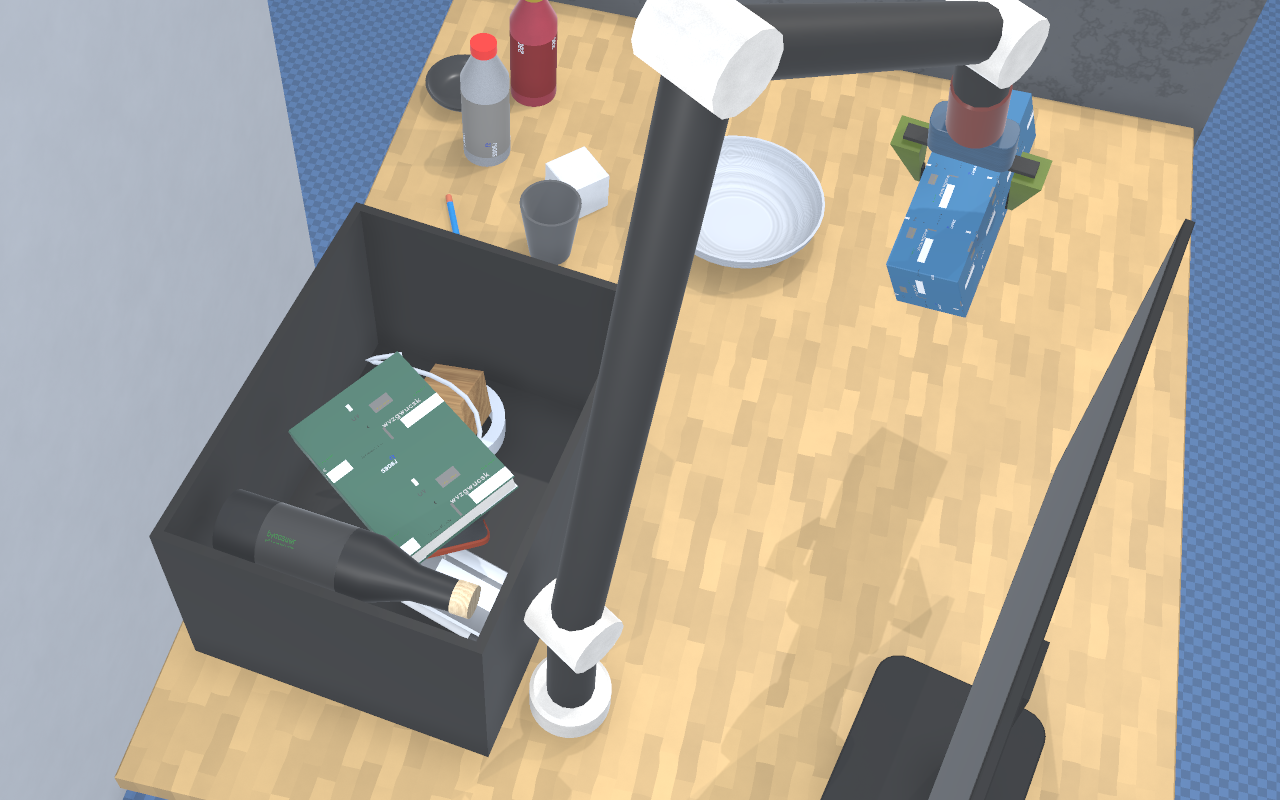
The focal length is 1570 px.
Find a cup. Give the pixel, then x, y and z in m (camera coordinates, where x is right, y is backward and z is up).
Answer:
(550, 219), at (-0.102, -1.790, 0.205)

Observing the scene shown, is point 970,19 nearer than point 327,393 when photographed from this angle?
Yes

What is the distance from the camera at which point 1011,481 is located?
5.429ft

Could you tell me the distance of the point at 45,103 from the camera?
5.313ft

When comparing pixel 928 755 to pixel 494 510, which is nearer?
pixel 928 755

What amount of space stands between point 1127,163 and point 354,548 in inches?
43.66

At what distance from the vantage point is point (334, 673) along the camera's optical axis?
4.647 feet

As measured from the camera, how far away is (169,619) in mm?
2316

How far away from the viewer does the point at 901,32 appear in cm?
101.3

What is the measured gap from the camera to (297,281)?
2572mm

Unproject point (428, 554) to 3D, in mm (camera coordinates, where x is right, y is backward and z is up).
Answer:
(-188, -1399, -137)

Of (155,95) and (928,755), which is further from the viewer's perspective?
(155,95)

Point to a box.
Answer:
[954, 225]

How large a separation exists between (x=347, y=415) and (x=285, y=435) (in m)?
0.096

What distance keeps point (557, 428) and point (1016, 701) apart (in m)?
0.772

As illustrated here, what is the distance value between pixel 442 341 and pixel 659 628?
38.5 centimetres

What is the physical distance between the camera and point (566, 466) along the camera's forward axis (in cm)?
137.5

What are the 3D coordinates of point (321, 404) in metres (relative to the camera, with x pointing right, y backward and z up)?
(-0.322, -1.592, -0.005)

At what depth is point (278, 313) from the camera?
8.238 ft
